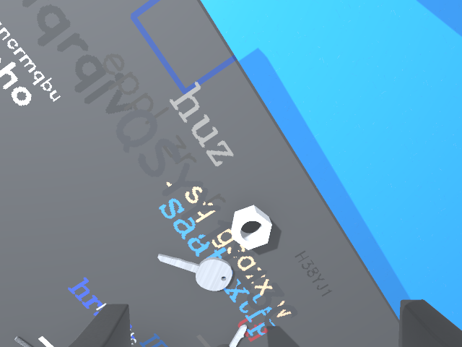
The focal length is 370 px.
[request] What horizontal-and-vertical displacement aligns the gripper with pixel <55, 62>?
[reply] left: 0.12 m / up: 0.12 m
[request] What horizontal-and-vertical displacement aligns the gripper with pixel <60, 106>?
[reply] left: 0.12 m / up: 0.09 m
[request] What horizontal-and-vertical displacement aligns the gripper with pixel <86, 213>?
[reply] left: 0.12 m / up: 0.02 m
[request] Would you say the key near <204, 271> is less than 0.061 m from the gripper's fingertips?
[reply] no
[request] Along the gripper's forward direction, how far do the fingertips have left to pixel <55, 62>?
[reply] 0.10 m
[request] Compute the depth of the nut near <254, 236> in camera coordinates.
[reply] 0.27 m
